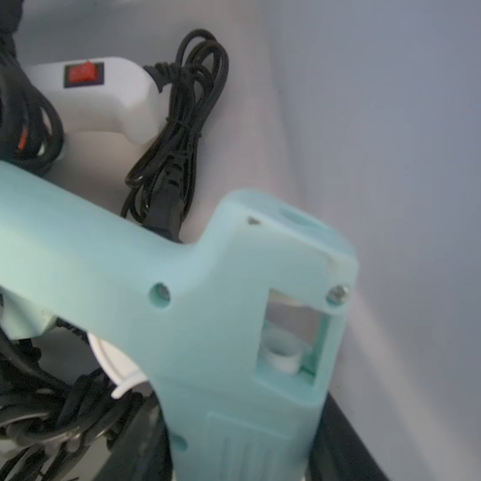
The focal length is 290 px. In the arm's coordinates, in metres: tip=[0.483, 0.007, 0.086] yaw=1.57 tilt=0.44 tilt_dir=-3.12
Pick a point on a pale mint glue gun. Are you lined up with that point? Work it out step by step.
Pale mint glue gun: at (128, 273)
Where the gripper would land: (241, 411)
Offset right in the picture ≈ -0.027 m
Offset up in the picture ≈ 0.045 m
Picture right, in the arm's axes = (cos(yaw), sin(yaw)) = (cos(1.57), sin(1.57)) = (0.001, 1.000)
Picture up, in the arm's axes = (-sin(yaw), cos(yaw)) = (-1.000, 0.001)
Move = offset right × picture right + offset up × picture up = -0.027 × (0.001, 1.000) + 0.045 × (-1.000, 0.001) = (-0.045, -0.027) m
New position = tip + move = (0.483, 0.007) + (-0.045, -0.027) = (0.438, -0.020) m
Distance to move = √((-0.045)² + (-0.027)²) = 0.052 m
Lined up (within 0.02 m)? 0.052 ≥ 0.02, so no
